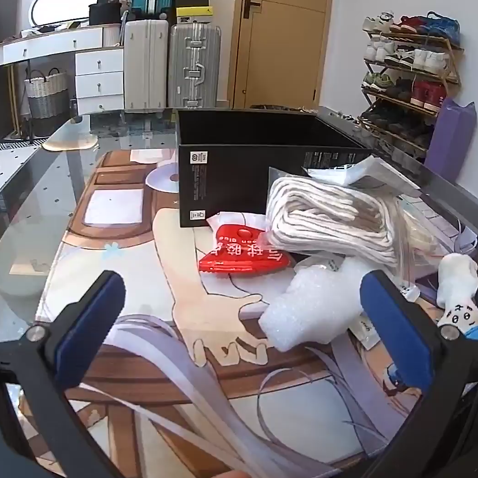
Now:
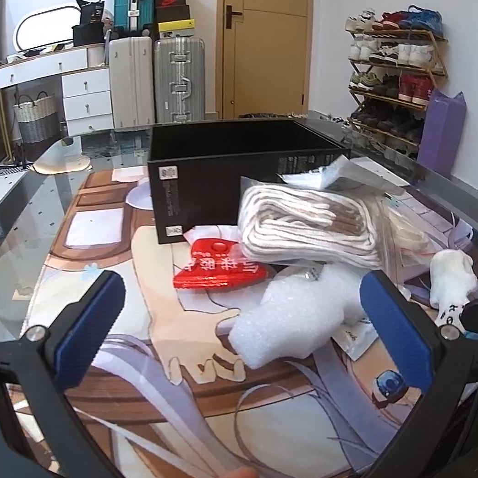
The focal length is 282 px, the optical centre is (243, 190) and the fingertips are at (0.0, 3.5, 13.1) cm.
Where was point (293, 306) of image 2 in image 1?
[321, 293]
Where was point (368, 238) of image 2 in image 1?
[386, 235]
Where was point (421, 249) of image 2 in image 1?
[431, 251]
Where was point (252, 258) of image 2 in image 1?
[278, 246]
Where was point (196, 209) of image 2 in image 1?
[221, 195]
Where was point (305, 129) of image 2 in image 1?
[326, 126]
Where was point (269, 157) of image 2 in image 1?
[296, 150]
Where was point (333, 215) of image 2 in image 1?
[356, 211]
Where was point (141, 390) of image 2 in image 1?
[166, 372]
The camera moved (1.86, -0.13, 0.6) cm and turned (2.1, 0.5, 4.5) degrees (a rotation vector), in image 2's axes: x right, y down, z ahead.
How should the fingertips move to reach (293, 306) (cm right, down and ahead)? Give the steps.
In image 1: (321, 293)
Lens distortion: too large to triangulate
Depth ≈ 12.6 cm
Right of the camera ≈ 2.4 cm
Down from the camera ≈ 5.5 cm
Offset = (right, down, depth) - fingertips = (2.4, 5.5, 12.6) - (0.0, 3.5, 13.1) = (2.4, 2.0, -0.5) cm
Between the fingers? no
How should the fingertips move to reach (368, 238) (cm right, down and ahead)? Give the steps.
In image 1: (386, 235)
Lens distortion: too large to triangulate
Depth ≈ 17.4 cm
Right of the camera ≈ 8.3 cm
Down from the camera ≈ 3.2 cm
Offset = (right, down, depth) - fingertips = (8.3, 3.2, 17.4) - (0.0, 3.5, 13.1) = (8.3, -0.3, 4.3) cm
Between the fingers? no
